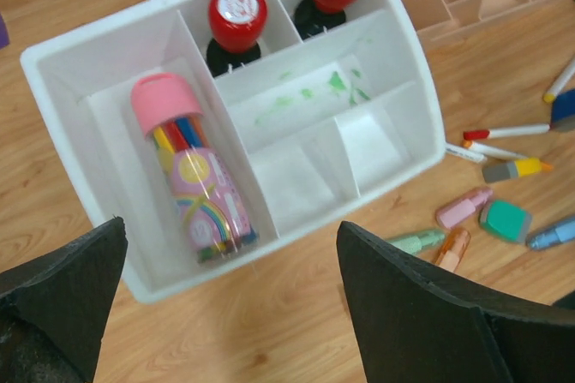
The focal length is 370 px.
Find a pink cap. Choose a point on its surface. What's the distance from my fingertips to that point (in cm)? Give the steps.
Where the fingertips would meet: at (231, 227), depth ≈ 14.9 cm
Pink cap: at (163, 96), depth ≈ 24.0 cm
Forward = object depth - fingertip depth = 24.0 - 14.9 = 9.1 cm
Right of the fingertips ≈ -4.5 cm
Down from the fingertips ≈ -7.4 cm
Total distance = sqrt(forward^2 + right^2 + down^2) = sqrt(9.1^2 + (-4.5)^2 + (-7.4)^2) = 12.6 cm
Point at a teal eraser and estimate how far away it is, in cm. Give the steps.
Pixel: (506, 218)
Edge pixels: (498, 236), (513, 204)
Apparent span = sqrt((513 - 498)^2 + (236 - 204)^2) = 35 px
Physical span ≈ 4.6 cm
Depth = focal length * physical span / apparent span = 370 * 4.6 / 35 = 48.6 cm
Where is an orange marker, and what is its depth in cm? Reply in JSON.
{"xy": [456, 243], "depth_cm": 46.6}
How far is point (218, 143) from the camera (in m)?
0.25
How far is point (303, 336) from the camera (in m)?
0.45
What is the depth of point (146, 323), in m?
0.44
